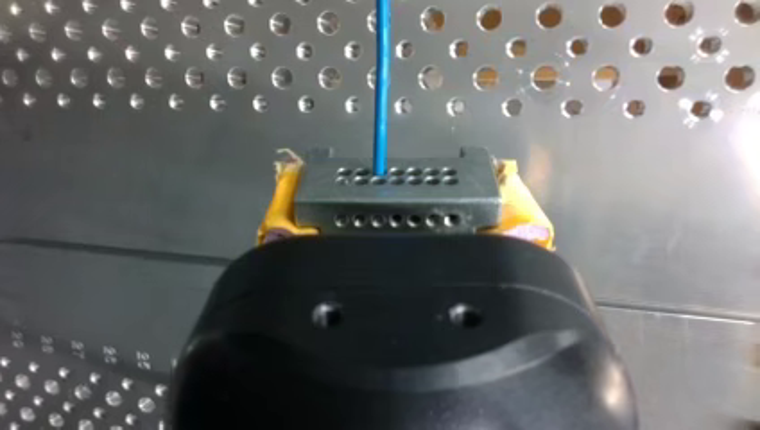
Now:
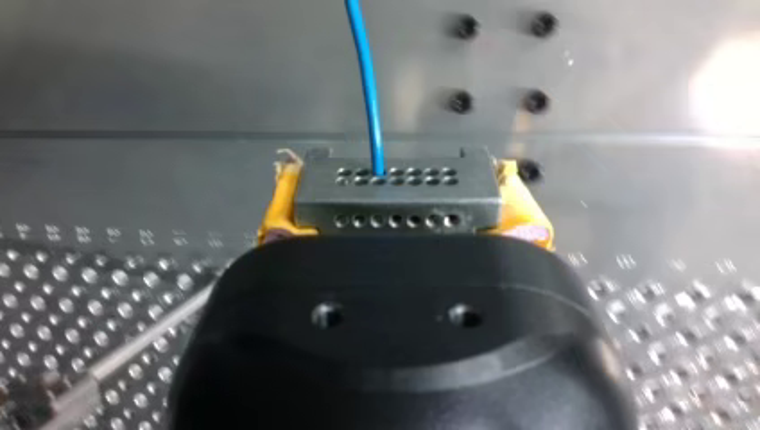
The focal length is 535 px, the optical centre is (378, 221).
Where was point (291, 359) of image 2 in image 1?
on the gripper
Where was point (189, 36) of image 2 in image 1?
hidden
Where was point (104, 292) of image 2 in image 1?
out of view
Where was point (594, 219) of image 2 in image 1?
out of view
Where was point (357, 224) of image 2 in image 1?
moved
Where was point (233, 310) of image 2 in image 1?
on the gripper
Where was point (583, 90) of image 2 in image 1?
out of view
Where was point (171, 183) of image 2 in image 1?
hidden
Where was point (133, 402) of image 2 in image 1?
out of view
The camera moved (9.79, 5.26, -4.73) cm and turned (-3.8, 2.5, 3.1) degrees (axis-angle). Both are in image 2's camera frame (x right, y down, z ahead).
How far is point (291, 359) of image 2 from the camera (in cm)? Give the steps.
Match in image 1: it moves with the camera, so can't triangulate
Depth by eye ~ 6.8 cm
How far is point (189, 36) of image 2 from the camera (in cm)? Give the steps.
Match in image 1: hidden, so can't triangulate
Depth by eye ~ 25.2 cm
